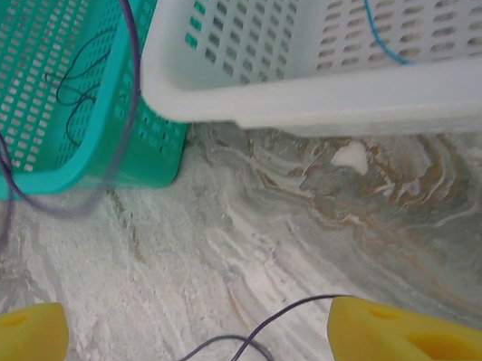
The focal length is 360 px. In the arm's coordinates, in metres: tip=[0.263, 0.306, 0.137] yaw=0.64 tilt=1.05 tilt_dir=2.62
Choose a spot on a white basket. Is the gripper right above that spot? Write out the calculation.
White basket: at (255, 46)
Where the gripper would land: (330, 338)
Gap right in the picture ≈ 0.002 m
Gap up in the picture ≈ 0.159 m
Picture right, in the arm's axes = (cos(yaw), sin(yaw)) = (cos(0.64), sin(0.64)) = (0.802, 0.597)
Picture up, in the arm's axes = (-sin(yaw), cos(yaw)) = (-0.597, 0.802)
Move = gap right × picture right + gap up × picture up = 0.002 × (0.802, 0.597) + 0.159 × (-0.597, 0.802) = (-0.093, 0.129) m
Target = tip + move = (0.263, 0.306) + (-0.093, 0.129) = (0.170, 0.435) m
Length of the move = √((-0.093)² + 0.129²) = 0.159 m
Lined up (within 0.02 m)? 0.159 ≥ 0.02, so no
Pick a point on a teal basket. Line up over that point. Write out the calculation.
Teal basket: at (45, 11)
Where the gripper would land: (330, 338)
Gap right in the picture ≈ -0.235 m
Gap up in the picture ≈ 0.359 m
Picture right, in the arm's axes = (cos(yaw), sin(yaw)) = (cos(0.64), sin(0.64)) = (0.802, 0.597)
Picture up, in the arm's axes = (-sin(yaw), cos(yaw)) = (-0.597, 0.802)
Move = gap right × picture right + gap up × picture up = -0.235 × (0.802, 0.597) + 0.359 × (-0.597, 0.802) = (-0.403, 0.148) m
Target = tip + move = (0.263, 0.306) + (-0.403, 0.148) = (-0.140, 0.454) m
Length of the move = √((-0.403)² + 0.148²) = 0.429 m
Lined up before the move (within 0.02 m)? 0.429 ≥ 0.02, so no
